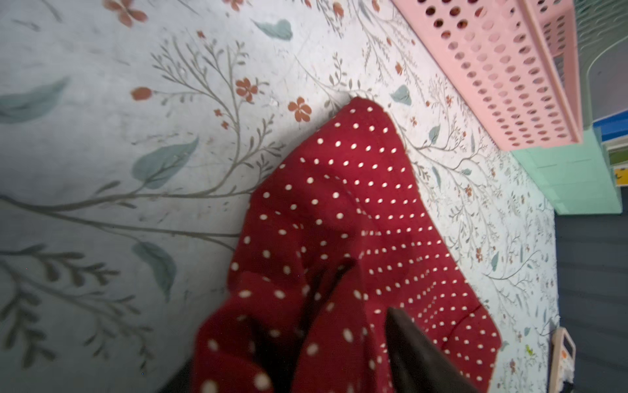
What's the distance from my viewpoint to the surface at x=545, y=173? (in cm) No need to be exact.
40
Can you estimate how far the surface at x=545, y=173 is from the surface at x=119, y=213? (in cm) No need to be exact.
59
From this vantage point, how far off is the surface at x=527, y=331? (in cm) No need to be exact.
34
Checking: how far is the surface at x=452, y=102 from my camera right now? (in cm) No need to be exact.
27
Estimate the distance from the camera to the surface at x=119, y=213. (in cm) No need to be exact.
9
